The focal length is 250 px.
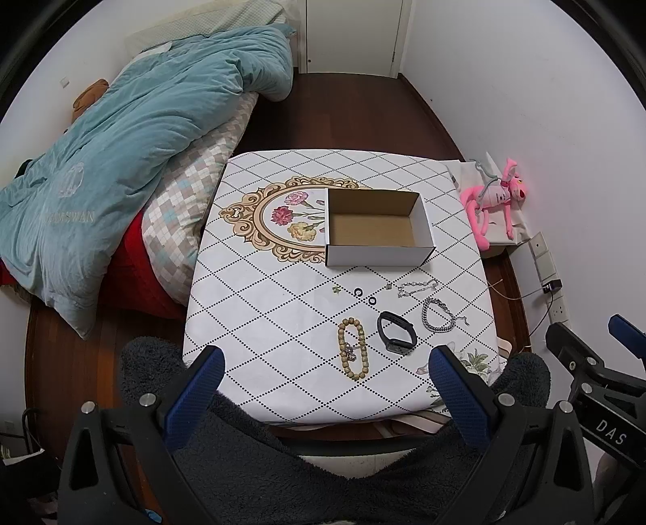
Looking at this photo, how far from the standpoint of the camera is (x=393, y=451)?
1.069 feet

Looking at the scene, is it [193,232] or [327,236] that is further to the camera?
[193,232]

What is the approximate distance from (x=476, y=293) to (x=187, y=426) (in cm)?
49.0

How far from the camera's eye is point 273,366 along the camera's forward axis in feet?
1.179

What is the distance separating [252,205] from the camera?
1.595ft

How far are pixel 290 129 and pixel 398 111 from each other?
820 mm

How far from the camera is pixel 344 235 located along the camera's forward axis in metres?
0.456

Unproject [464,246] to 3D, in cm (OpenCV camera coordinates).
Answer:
(29.2, -5.8, 45.9)

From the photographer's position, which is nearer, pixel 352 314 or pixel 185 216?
pixel 352 314

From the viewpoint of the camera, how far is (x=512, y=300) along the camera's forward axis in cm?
84.2

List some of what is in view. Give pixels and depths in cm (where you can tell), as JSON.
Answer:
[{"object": "table", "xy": [250, 226], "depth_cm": 46.4}, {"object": "cardboard box", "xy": [378, 253], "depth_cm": 39.0}, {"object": "wooden bead bracelet", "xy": [353, 348]}, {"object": "black band", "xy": [396, 332]}, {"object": "chunky silver chain bracelet", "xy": [438, 315]}, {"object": "thin silver chain", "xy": [417, 288]}]

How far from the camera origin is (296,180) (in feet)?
1.698

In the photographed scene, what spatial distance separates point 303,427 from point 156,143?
0.617m

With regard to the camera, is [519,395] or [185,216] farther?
[185,216]

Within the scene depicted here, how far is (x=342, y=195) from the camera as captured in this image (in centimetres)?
43.3

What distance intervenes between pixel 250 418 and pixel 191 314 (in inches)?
7.99

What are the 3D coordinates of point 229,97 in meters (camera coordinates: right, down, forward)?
(-0.265, -0.491, 0.521)

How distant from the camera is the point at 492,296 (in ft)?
2.900
